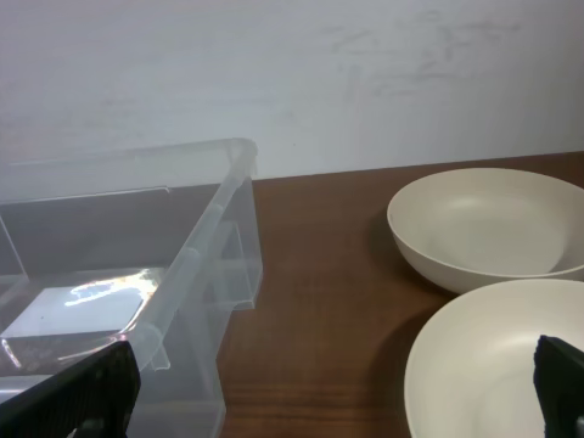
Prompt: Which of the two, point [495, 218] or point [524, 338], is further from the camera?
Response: Point [495, 218]

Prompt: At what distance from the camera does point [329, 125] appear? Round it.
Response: 60 cm

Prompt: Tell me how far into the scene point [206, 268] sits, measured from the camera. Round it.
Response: 24 cm

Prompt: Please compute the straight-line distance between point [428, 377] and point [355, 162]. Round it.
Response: 43 cm

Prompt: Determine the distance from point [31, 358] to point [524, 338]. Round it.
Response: 41 cm

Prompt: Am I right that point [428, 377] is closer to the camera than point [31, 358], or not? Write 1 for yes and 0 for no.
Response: 1

